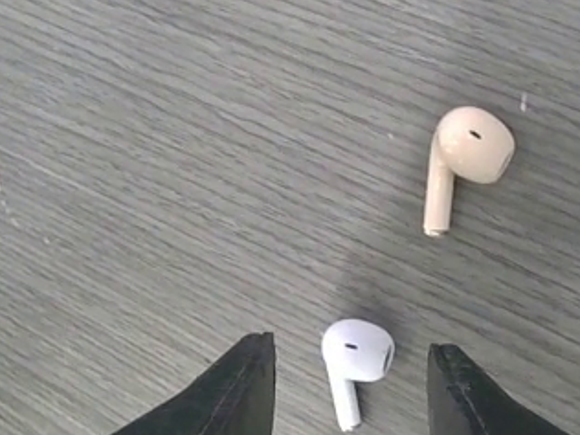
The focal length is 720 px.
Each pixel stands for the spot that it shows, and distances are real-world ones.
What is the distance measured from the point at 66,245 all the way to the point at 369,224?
10.1 cm

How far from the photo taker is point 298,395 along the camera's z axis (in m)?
0.196

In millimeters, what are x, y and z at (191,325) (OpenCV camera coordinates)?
(-28, 32, 211)

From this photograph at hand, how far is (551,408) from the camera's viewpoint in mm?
163

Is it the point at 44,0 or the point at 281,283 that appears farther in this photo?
the point at 44,0

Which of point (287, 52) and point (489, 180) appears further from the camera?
point (287, 52)

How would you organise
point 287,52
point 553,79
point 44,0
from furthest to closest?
point 44,0 → point 287,52 → point 553,79

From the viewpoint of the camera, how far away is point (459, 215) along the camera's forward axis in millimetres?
169

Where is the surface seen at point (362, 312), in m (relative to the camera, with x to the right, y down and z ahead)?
(0.019, 0.025, 0.185)

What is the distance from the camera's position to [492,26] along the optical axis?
0.161m

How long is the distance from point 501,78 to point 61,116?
13.1 centimetres

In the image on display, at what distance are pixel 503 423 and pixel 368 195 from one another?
9.3 cm

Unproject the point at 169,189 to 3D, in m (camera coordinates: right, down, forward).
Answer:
(-0.033, -0.007, 0.208)

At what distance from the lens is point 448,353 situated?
0.433ft

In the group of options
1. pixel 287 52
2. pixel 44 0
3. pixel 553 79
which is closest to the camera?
pixel 553 79

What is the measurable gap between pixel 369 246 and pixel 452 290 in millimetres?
24

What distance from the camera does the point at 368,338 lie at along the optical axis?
0.176 m

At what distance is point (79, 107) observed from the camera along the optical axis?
0.220 metres

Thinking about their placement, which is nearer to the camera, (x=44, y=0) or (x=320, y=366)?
(x=320, y=366)

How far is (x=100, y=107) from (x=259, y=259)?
66mm

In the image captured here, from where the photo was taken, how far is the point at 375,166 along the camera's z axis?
0.585 ft

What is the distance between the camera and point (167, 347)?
216mm

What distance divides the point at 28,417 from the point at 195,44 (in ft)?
0.456
